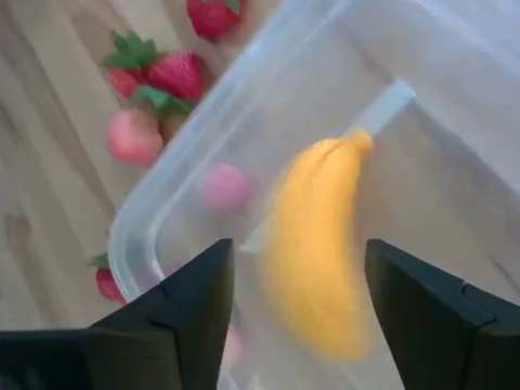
Q: Does a band rising from the image's bottom edge touch the red fruit near 174,74 before it touches the banana?
A: yes
B: no
A: B: no
Q: If this photo were printed on clear film and viewed from the front, would the small pink fruit near 137,142 be on the right or left of the banana?
A: right
B: left
A: B: left
Q: Coming at the banana from the side opposite the red fruit near 174,74: is that the right or left in the camera image?
A: right
B: left
A: A: right
Q: Is the red fruit near 174,74 lost if only the right half of the frame is kept?
A: yes
B: no
A: A: yes
